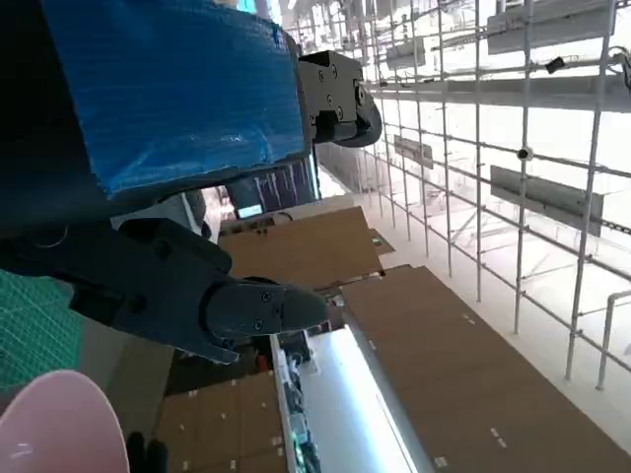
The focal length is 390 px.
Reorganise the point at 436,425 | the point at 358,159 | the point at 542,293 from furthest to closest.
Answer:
the point at 358,159 > the point at 542,293 > the point at 436,425

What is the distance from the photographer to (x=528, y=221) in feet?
9.459

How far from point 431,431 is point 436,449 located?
10.4cm

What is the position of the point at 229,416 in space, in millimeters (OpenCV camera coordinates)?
(-445, 928, 2013)

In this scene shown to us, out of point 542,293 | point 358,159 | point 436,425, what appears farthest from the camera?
point 358,159

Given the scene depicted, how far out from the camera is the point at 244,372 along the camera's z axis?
2320 mm

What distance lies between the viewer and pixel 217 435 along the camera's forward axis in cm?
191.4

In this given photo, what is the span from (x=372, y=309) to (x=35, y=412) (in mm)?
2725

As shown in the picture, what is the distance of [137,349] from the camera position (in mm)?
2081

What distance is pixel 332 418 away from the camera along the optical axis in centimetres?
227.1

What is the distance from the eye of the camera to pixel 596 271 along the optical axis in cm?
244.2

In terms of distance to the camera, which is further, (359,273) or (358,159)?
(358,159)

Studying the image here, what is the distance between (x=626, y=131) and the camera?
200.6 centimetres

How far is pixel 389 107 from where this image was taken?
14.099 feet

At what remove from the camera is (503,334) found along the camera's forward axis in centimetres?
281.0

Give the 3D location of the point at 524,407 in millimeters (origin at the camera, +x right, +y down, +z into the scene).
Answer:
(1089, 875, 1989)

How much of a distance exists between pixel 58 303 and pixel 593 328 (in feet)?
9.718

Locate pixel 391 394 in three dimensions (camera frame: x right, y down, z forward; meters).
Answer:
(0.453, 0.908, 2.248)

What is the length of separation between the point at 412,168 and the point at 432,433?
2949 mm

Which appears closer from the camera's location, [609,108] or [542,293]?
[609,108]

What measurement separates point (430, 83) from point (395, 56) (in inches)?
23.12

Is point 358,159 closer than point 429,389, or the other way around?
point 429,389

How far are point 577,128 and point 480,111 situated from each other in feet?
2.874
